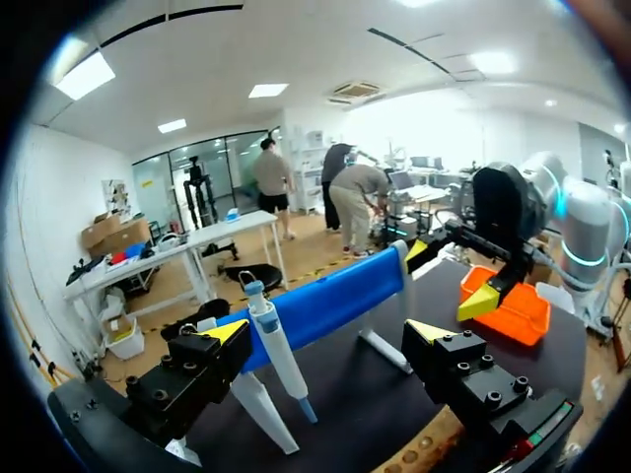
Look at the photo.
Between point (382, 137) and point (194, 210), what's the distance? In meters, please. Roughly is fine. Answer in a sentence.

distance from point (382, 137) to point (194, 210) is roughly 4.9 meters

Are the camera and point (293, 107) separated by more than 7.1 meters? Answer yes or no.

no

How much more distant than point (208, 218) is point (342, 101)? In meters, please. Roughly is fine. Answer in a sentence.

The front-to-back separation from point (208, 218) back to point (342, 101) is 1.2 meters.

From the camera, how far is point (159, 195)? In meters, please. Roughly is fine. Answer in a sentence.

Seen from the camera, point (159, 195) lies at a depth of 4.0 meters.

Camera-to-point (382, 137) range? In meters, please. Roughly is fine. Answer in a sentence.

Measured from the camera, point (382, 137) is 5.1 meters away.

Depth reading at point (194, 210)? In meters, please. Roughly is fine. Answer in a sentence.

Along the camera's viewing axis, point (194, 210) is 2.6 meters out.

